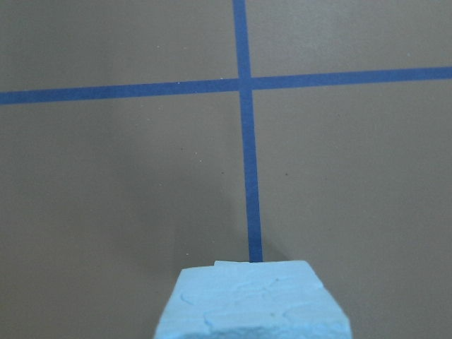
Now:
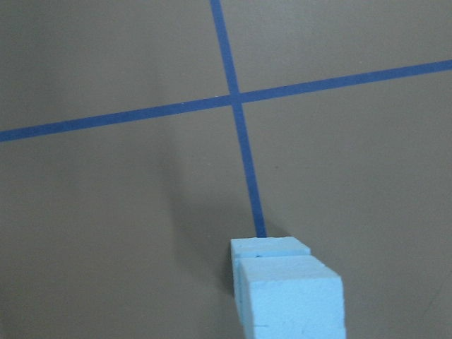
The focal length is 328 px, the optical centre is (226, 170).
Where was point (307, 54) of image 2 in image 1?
[341, 38]
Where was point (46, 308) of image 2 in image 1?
out of view
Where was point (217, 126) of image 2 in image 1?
[218, 115]
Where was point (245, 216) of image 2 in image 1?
[238, 232]
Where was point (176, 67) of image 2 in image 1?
[176, 38]
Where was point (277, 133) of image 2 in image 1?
[293, 132]
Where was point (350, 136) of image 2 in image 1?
[387, 147]
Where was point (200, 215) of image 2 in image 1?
[182, 224]
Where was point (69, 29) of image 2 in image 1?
out of view
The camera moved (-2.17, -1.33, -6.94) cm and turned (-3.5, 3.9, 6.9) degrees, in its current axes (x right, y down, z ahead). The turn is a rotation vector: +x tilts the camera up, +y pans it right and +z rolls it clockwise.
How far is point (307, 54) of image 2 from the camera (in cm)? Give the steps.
Same point in image 1: (341, 38)
Lens distortion: small
Without the rotation = (341, 38) rotated by (3.5, -3.9, -6.9) degrees = (301, 5)
Parallax in y = 5 − 54 = -49 px
Pixels from centre = 5 − 170 = -165 px
Depth = (focal length × move down − pixels from centre × move ahead) / parallax = (328 × (-1.33) − (-165) × (-6.94)) / (-49) = (-436.24 − 1145.1) / (-49) = -1581.34 / (-49) = 32.3 cm
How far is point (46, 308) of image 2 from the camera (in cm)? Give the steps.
Same point in image 1: out of view, so can't triangulate
Depth by eye ≈ 31.2 cm
